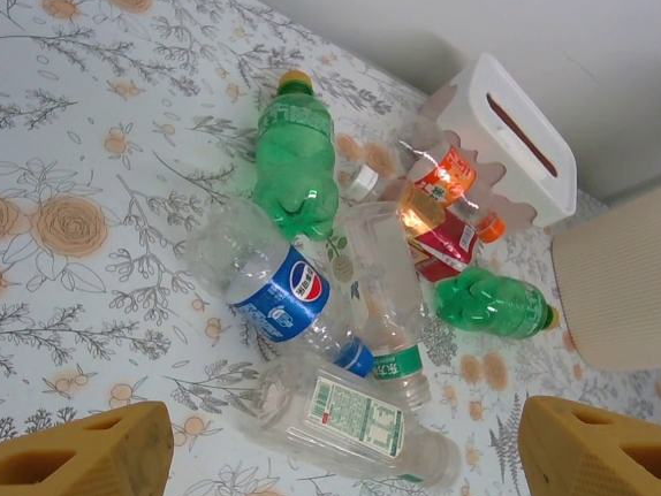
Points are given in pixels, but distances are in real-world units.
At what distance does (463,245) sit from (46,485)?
1.241 feet

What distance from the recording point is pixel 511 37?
1.803 ft

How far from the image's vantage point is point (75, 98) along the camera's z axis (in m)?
0.302

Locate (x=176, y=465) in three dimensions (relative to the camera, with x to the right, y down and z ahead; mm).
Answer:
(-90, 128, 264)

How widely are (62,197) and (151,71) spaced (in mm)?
125

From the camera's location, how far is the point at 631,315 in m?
0.527

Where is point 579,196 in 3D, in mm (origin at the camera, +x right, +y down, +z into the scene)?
(420, -87, 754)

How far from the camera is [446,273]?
41.1 centimetres

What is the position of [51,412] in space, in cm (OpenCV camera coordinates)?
(-14.8, 8.7, 23.8)

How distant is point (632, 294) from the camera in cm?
52.6

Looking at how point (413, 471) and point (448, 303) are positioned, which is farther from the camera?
point (448, 303)

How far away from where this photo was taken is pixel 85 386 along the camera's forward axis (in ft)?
0.824

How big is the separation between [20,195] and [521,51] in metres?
0.565

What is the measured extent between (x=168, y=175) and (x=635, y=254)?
52.4 cm

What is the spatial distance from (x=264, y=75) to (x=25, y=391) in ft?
1.010

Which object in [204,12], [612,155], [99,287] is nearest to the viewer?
[99,287]

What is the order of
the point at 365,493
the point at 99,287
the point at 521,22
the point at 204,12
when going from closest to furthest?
the point at 99,287 → the point at 365,493 → the point at 204,12 → the point at 521,22

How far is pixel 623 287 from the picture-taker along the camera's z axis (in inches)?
21.09

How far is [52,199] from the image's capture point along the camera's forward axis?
0.273 meters

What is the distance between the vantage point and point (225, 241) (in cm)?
26.8

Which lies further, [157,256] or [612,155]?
[612,155]

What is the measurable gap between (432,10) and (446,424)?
1.445ft

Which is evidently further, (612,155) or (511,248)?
(612,155)
